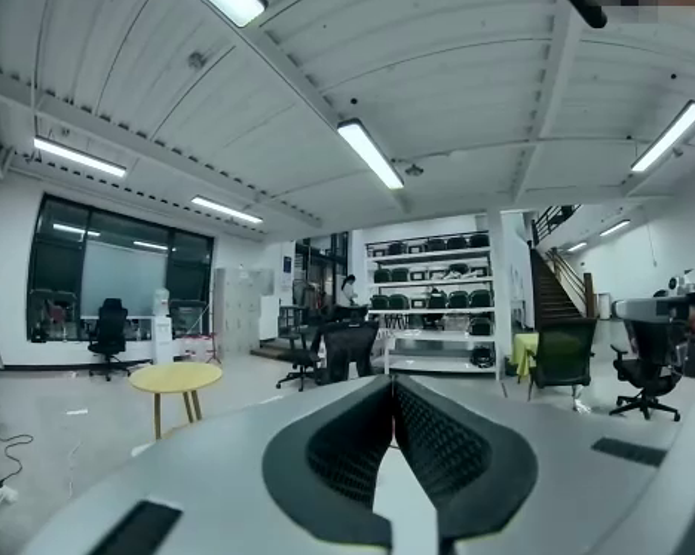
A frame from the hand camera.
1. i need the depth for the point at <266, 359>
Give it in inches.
177.0 inches
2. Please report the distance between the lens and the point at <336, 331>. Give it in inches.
80.7 inches
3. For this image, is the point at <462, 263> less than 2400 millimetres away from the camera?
nope
